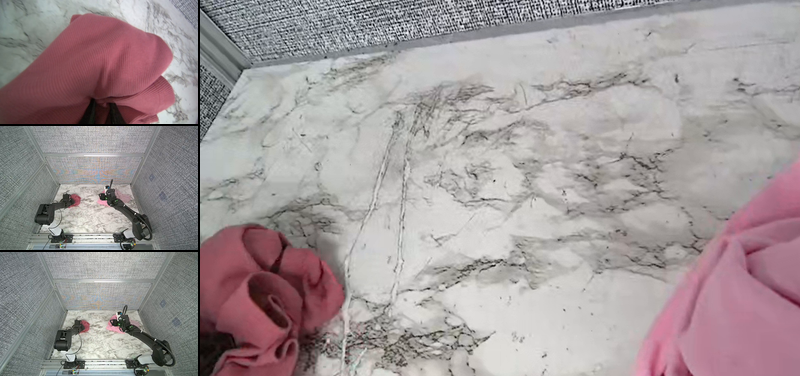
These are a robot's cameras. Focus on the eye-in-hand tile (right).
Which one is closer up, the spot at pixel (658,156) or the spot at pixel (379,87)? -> The spot at pixel (658,156)
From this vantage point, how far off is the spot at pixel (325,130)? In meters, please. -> 0.557 m
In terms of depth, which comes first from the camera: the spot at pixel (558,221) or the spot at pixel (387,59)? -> The spot at pixel (558,221)
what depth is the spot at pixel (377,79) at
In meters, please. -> 0.563 m
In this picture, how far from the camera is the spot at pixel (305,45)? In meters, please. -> 0.691 m
